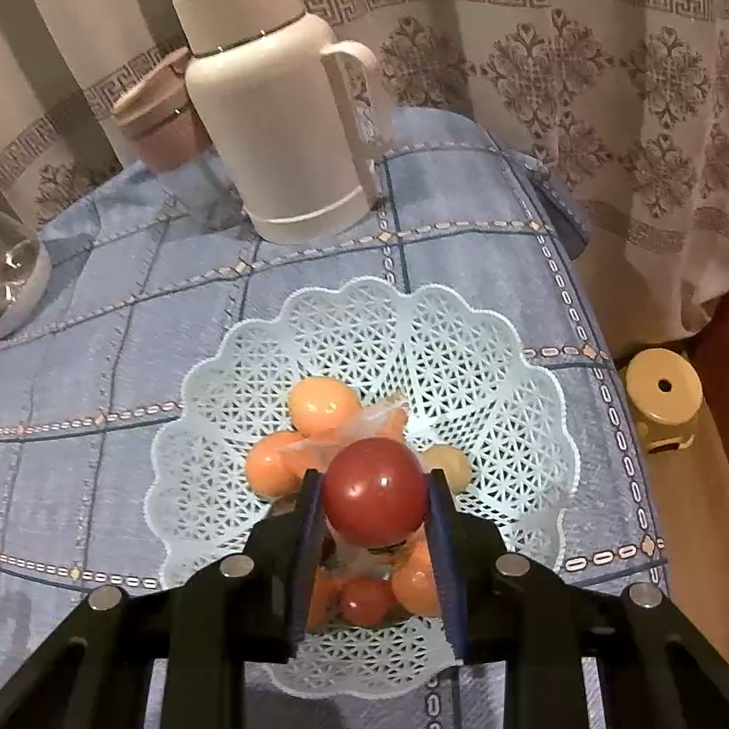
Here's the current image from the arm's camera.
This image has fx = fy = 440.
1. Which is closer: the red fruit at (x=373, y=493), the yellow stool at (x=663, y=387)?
The red fruit.
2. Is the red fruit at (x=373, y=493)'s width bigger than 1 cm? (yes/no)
Yes.
